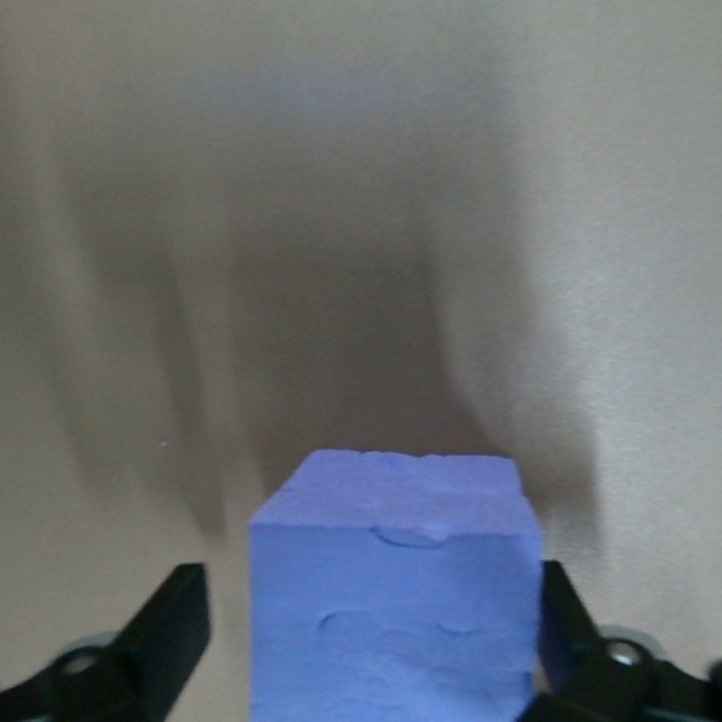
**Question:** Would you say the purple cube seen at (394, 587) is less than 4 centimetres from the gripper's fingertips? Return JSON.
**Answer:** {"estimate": false}

